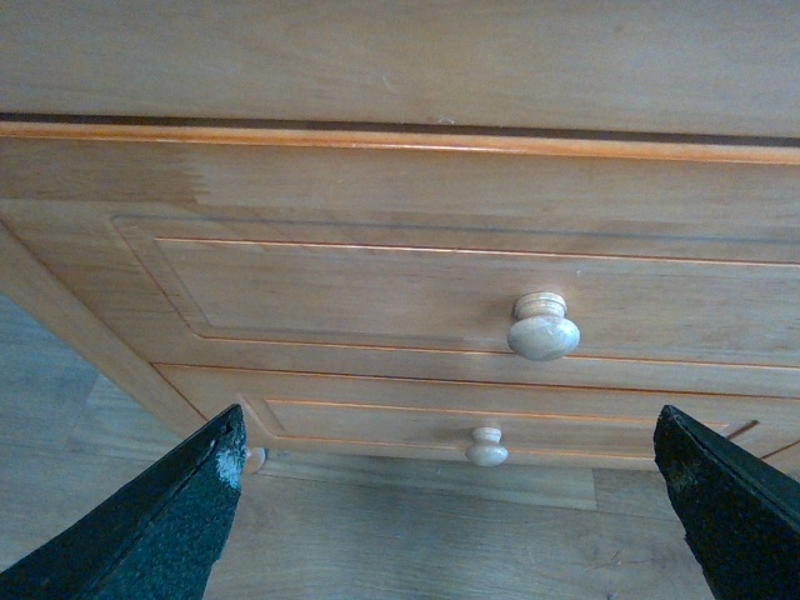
Estimate depth: the drawer at (298, 411). Use inches. Roughly is fine. Spell it out.
Twelve inches
Is the knob at (540, 336)'s width under 1.3 inches? True or false?
True
